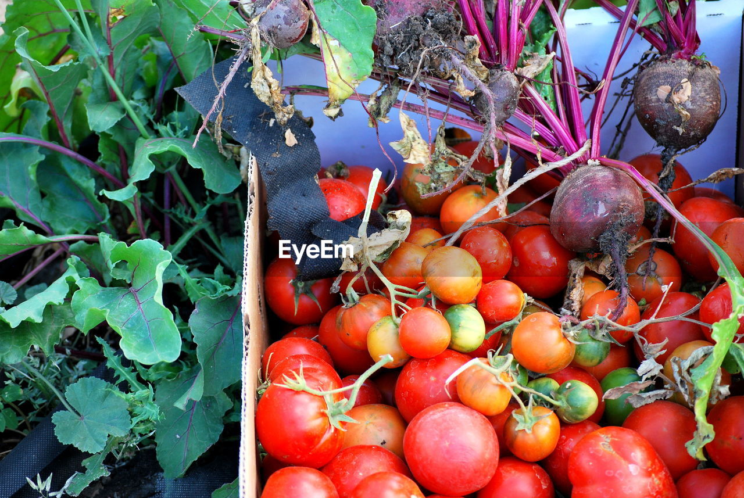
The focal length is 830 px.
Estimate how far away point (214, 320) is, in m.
0.632
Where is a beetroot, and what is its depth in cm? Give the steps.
Position in the image: (678, 101)
Edges: (672, 58), (683, 148)
Apparent size = sqrt((683 - 672)^2 + (148 - 58)^2) = 91 px
Real size ≈ 7.1 cm
Depth = focal length * real size / apparent size = 830 * 7.1 / 91 = 64.8 cm
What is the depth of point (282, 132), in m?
0.634
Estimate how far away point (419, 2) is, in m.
0.620
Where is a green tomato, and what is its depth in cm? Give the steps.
Position in the image: (619, 404)
Edges: (614, 425), (623, 367)
Apparent size = sqrt((623 - 614)^2 + (425 - 367)^2) = 59 px
Real size ≈ 4.1 cm
Depth = focal length * real size / apparent size = 830 * 4.1 / 59 = 57.7 cm
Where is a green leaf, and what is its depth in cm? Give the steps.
Position in the image: (196, 157)
Edges: (133, 164), (236, 167)
Apparent size = sqrt((236 - 133)^2 + (167 - 164)^2) = 103 px
Real size ≈ 8.4 cm
Depth = focal length * real size / apparent size = 830 * 8.4 / 103 = 67.7 cm
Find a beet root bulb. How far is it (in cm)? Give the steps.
Position in the image: (596, 208)
Edges: (550, 229), (639, 189)
Apparent size = sqrt((639 - 550)^2 + (229 - 189)^2) = 98 px
Real size ≈ 7.3 cm
Depth = focal length * real size / apparent size = 830 * 7.3 / 98 = 61.8 cm
